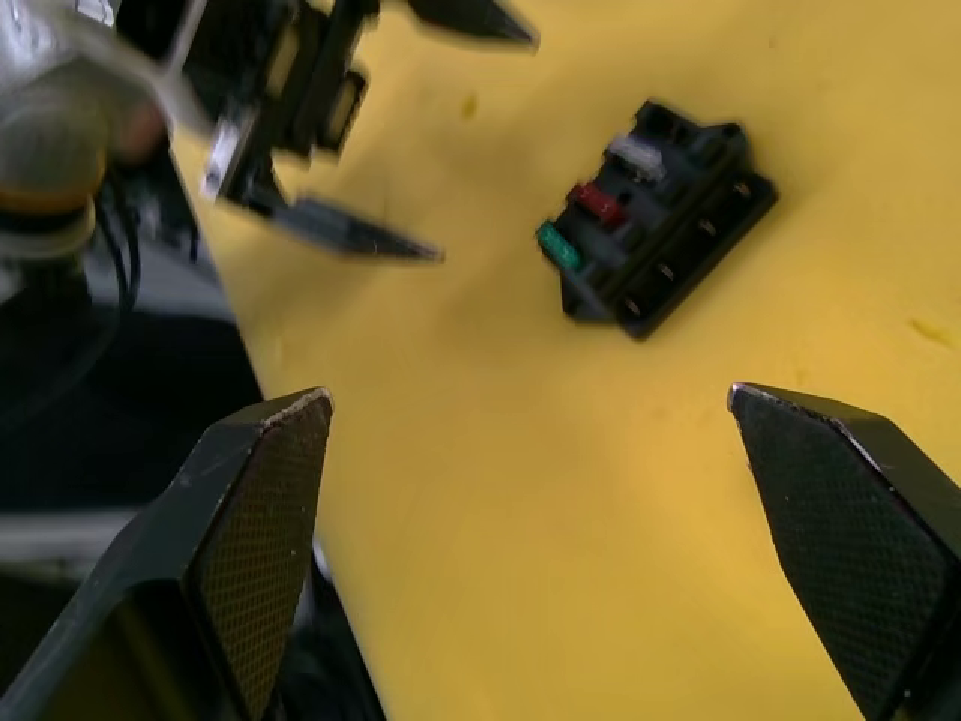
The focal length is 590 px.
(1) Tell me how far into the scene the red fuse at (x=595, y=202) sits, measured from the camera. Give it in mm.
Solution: about 186 mm
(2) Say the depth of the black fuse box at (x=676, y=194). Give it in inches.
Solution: about 7.0 in
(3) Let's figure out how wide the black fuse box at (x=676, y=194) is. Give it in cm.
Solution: about 4.8 cm
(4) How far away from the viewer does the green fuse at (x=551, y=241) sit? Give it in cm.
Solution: about 19.3 cm
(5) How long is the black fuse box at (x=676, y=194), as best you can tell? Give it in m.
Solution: about 0.081 m
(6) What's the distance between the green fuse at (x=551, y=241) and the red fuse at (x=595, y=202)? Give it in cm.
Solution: about 1.8 cm
